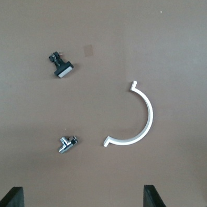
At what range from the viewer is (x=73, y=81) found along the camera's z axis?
556mm

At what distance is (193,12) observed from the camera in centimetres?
54.7

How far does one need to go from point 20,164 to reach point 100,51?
39.4 centimetres

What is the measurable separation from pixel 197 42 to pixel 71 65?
33.9 cm

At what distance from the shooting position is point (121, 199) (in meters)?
0.58

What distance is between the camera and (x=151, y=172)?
1.901 ft

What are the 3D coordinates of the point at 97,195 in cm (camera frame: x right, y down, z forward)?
(-1.9, 27.1, 58.3)

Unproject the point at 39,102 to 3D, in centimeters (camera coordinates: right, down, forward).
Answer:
(-17.8, -0.4, 55.9)

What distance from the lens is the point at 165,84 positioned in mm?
560

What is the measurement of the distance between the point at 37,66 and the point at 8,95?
0.12m

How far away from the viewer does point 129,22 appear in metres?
0.55

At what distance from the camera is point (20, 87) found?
1.823ft

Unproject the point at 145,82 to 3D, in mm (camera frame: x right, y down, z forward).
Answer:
(112, -56, 559)

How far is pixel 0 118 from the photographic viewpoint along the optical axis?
56.1cm

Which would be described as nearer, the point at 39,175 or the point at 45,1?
the point at 45,1

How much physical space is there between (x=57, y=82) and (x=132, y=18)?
0.853ft

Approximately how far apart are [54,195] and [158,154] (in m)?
0.33

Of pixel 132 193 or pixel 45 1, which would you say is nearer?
pixel 45 1

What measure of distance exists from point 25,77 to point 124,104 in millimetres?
281

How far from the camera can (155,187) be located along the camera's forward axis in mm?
583
